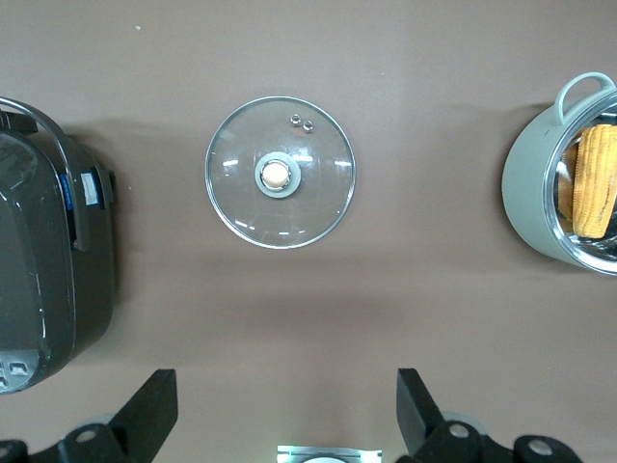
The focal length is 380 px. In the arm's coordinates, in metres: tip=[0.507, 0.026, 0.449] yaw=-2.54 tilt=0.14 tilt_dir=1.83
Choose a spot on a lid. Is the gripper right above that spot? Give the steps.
Lid: pixel (280, 174)
Where the gripper would land: (317, 213)
Gap right in the picture ≈ -0.051 m
Gap up in the picture ≈ 0.067 m
Picture right, in the arm's axes = (cos(yaw), sin(yaw)) = (cos(-2.54), sin(-2.54)) = (-0.824, -0.566)
Picture up, in the arm's axes = (-sin(yaw), cos(yaw)) = (0.566, -0.824)
Move = gap right * picture right + gap up * picture up = -0.051 * (-0.824, -0.566) + 0.067 * (0.566, -0.824) = (0.080, -0.026) m
Goal = tip + move = (0.507, 0.026) + (0.080, -0.026) = (0.587, 0.000) m
Length of the move = sqrt(0.080^2 + (-0.026)^2) = 0.084 m
Lined up (within 0.02 m)? 0.084 >= 0.02, so no
